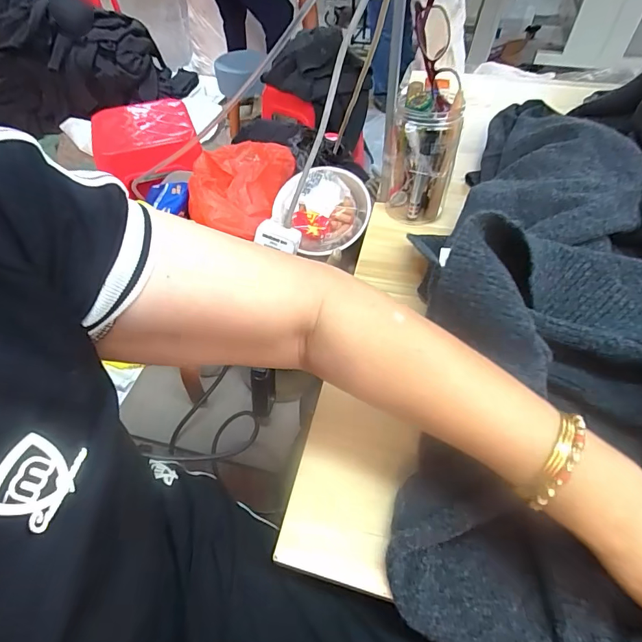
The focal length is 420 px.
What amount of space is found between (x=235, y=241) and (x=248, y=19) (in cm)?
221.8

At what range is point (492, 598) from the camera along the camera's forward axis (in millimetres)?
311

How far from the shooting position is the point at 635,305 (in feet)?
1.33

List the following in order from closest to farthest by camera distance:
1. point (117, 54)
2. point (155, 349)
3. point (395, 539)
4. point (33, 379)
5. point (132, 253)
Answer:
1. point (33, 379)
2. point (132, 253)
3. point (155, 349)
4. point (395, 539)
5. point (117, 54)

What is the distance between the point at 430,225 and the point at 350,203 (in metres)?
0.13

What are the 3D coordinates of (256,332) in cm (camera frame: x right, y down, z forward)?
(-4.0, 0.7, 25.2)

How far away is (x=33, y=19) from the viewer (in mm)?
2010

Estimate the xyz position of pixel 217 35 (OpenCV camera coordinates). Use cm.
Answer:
(-58.6, -160.3, 227.8)

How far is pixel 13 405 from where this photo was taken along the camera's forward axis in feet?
0.55

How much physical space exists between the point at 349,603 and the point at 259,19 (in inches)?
89.96

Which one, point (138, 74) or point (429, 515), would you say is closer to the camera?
point (429, 515)

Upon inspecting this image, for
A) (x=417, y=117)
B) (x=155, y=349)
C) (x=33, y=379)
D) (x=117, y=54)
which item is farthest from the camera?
(x=117, y=54)

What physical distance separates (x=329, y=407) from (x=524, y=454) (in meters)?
0.20

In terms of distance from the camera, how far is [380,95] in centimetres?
217.3

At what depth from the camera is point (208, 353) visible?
0.868ft

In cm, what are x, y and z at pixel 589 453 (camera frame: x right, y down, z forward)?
(15.3, 7.6, 25.4)

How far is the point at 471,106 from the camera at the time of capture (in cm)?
79.6

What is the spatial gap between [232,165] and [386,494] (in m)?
0.67

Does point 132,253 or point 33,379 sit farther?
point 132,253

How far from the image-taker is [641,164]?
50.6 centimetres

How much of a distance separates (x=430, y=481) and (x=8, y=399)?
29.0cm

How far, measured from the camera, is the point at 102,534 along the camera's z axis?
8.22 inches

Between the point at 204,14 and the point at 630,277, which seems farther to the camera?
the point at 204,14
